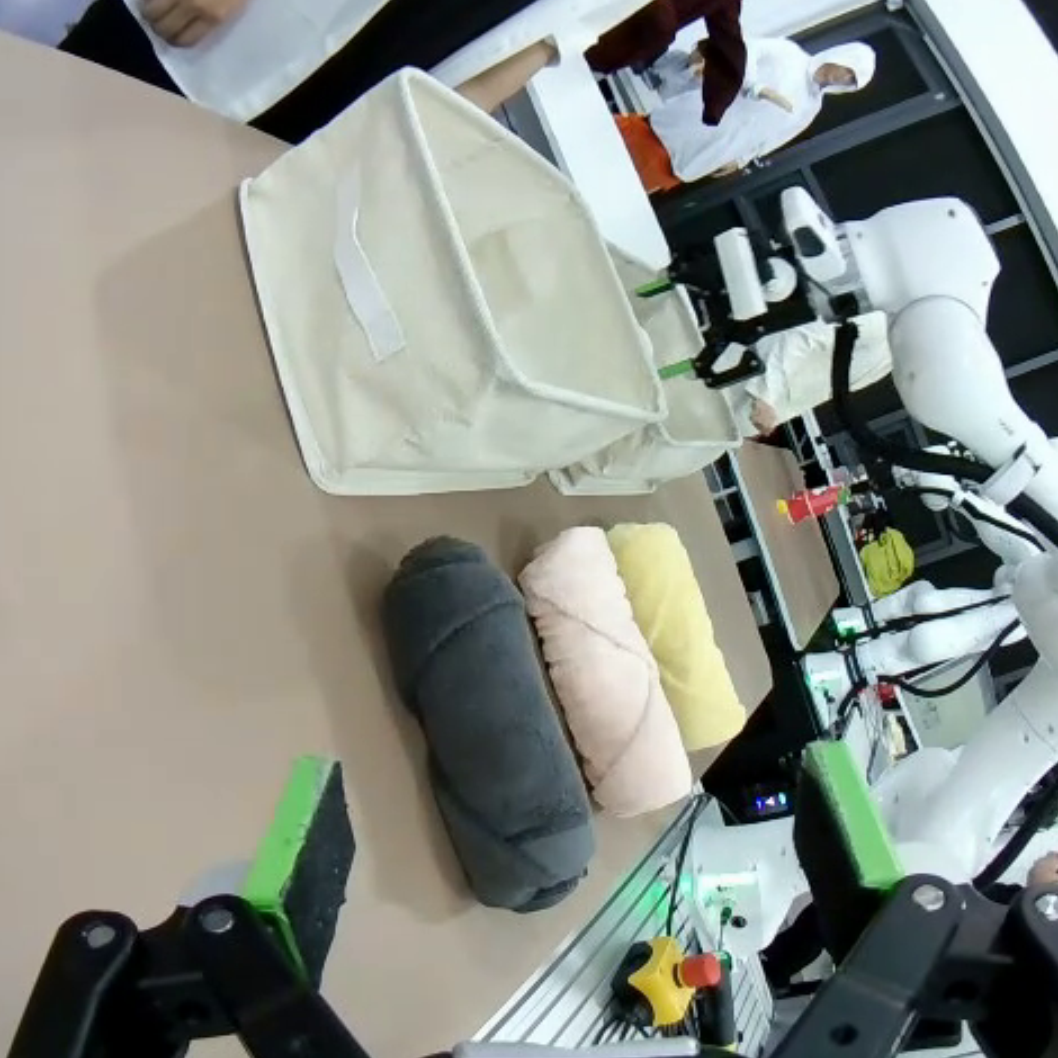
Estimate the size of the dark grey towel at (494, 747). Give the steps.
Physical size ≈ 21.1 cm
Endpoints: (427, 544), (547, 905)
Apparent size = √((547 − 427)² + (905 − 544)²) = 380 px
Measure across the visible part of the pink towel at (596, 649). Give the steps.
Physical size ≈ 20.7 cm
Endpoints: (558, 538), (652, 808)
Apparent size = √((652 − 558)² + (808 − 538)²) = 286 px
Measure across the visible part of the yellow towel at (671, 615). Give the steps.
Physical size ≈ 21.3 cm
Endpoints: (638, 525), (719, 742)
Apparent size = √((719 − 638)² + (742 − 525)²) = 232 px
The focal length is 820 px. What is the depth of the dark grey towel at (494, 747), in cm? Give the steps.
Depth = focal length × physical size / apparent size = 820 × 21.1 / 380 = 45.5 cm
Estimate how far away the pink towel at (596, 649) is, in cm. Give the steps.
Depth = focal length × physical size / apparent size = 820 × 20.7 / 286 = 59.3 cm
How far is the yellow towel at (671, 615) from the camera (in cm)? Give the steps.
Depth = focal length × physical size / apparent size = 820 × 21.3 / 232 = 75.3 cm
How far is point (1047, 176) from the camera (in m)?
3.684
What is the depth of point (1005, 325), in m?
4.069
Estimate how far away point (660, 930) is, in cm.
93.1
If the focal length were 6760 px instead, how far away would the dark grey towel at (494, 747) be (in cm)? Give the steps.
Depth = focal length × physical size / apparent size = 6760 × 21.1 / 380 = 375.4 cm
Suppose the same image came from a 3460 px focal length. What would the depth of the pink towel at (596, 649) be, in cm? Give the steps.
Depth = focal length × physical size / apparent size = 3460 × 20.7 / 286 = 250.4 cm
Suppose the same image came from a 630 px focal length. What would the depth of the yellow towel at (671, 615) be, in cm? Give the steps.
Depth = focal length × physical size / apparent size = 630 × 21.3 / 232 = 57.8 cm
